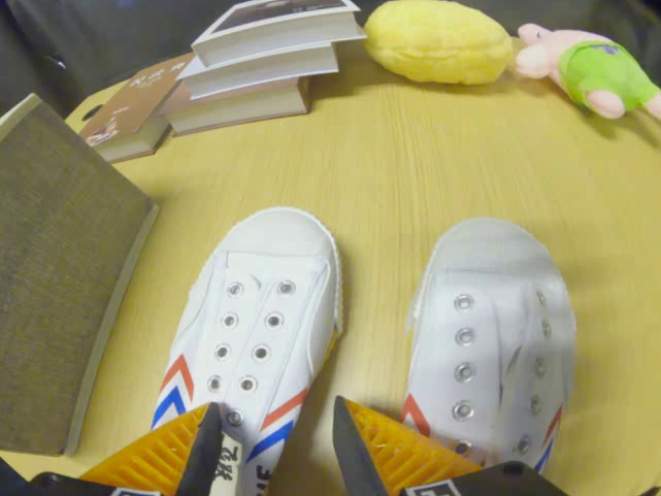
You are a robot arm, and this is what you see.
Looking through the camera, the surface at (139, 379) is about 21cm away.
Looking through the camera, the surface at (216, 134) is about 35cm away.
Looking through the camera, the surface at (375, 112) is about 32cm away.
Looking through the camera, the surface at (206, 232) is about 28cm away.
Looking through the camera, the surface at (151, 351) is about 22cm away.
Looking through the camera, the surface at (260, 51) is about 29cm away.
